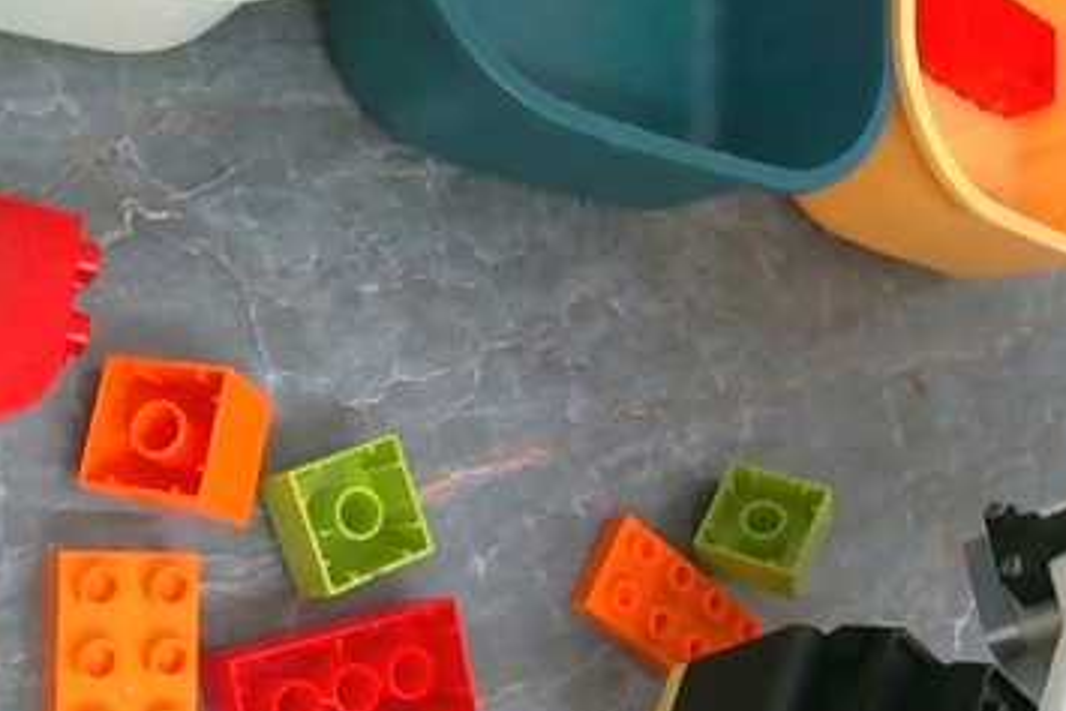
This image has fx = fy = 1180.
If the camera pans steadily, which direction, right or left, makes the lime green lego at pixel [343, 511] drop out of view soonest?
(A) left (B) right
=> B
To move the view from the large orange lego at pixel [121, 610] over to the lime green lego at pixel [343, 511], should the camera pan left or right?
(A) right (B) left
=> A
